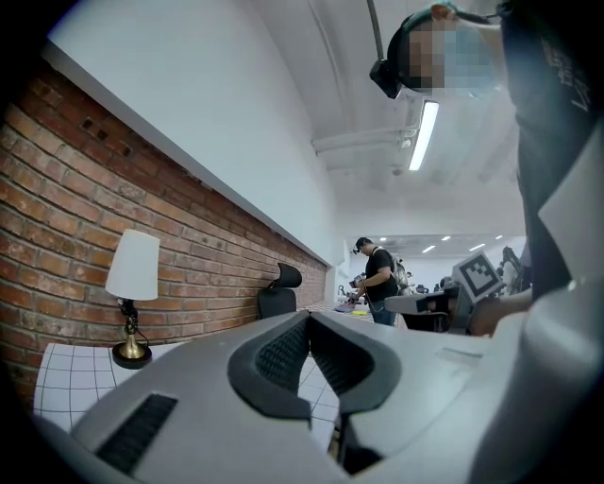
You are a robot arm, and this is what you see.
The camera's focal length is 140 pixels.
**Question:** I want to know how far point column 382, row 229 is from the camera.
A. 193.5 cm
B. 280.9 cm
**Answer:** B.

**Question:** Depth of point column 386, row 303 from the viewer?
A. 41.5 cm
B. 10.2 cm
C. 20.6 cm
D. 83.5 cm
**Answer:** C.

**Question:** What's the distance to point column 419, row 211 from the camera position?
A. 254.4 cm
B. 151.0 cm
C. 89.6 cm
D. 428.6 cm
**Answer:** A.

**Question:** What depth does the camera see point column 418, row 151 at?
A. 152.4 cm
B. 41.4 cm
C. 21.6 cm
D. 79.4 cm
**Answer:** A.

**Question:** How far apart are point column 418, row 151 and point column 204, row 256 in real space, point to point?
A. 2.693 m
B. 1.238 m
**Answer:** A.

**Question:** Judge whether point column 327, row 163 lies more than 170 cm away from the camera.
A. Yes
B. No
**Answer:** A.

